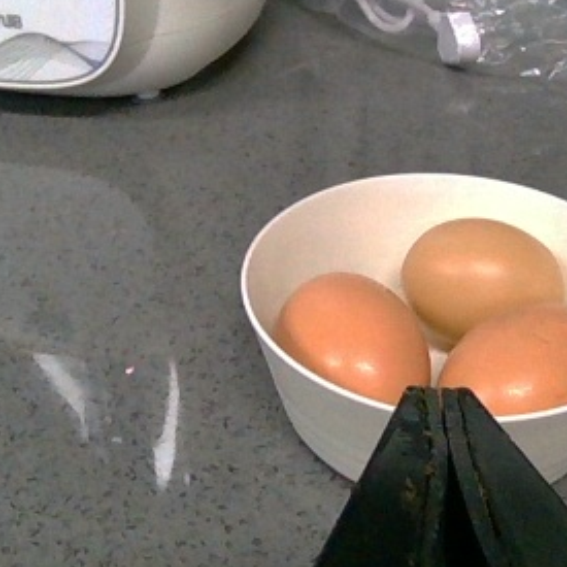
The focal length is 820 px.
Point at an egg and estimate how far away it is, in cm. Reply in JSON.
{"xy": [347, 328], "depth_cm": 22.3}
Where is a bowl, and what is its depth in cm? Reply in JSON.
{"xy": [361, 225], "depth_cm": 28.0}
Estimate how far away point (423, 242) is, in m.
0.27
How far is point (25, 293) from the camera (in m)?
0.30
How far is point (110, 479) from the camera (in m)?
0.23
